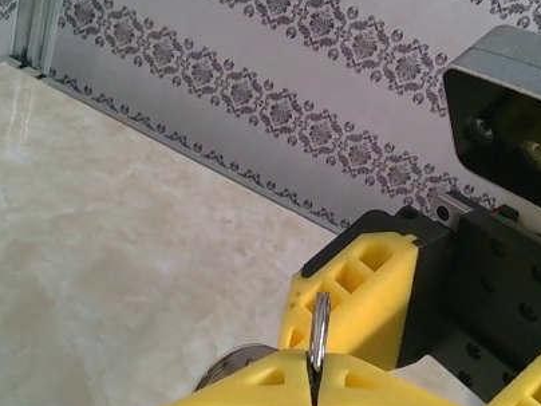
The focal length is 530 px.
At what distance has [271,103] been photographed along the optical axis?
27.72 inches

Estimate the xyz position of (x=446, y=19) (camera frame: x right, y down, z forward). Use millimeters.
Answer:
(204, -212, 589)

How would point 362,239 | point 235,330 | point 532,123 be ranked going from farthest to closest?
point 235,330
point 362,239
point 532,123

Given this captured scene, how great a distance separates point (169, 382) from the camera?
0.419 metres

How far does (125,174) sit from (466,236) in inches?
19.07

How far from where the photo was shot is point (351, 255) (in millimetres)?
172

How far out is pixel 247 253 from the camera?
57.2cm

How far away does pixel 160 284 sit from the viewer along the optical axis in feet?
1.619

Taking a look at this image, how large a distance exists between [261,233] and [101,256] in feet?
0.602

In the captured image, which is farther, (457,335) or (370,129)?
(370,129)

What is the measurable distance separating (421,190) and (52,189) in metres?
0.447

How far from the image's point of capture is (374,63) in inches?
25.11

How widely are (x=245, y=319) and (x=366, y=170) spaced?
302 millimetres

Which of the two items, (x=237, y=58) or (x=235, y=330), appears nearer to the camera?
(x=235, y=330)

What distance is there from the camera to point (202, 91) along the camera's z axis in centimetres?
72.6

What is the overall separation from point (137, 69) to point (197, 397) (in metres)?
0.718

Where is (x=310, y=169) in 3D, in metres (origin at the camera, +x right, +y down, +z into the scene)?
(0.056, -0.047, 0.733)

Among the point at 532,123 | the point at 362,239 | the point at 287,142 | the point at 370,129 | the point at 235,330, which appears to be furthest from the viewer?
the point at 287,142

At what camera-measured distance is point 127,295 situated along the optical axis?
0.470 metres

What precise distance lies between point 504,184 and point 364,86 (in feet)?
1.716

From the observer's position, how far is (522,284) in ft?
0.529

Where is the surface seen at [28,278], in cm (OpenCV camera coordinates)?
(-19.7, 6.1, 44.7)

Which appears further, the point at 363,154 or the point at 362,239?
the point at 363,154
